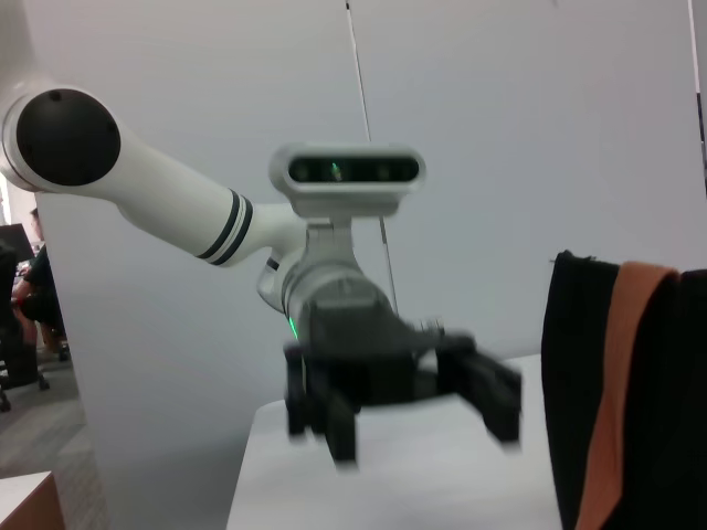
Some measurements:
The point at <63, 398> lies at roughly 3.66 m from the camera.
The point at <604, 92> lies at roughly 0.80 m from the camera.
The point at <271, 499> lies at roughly 0.57 m from the camera.
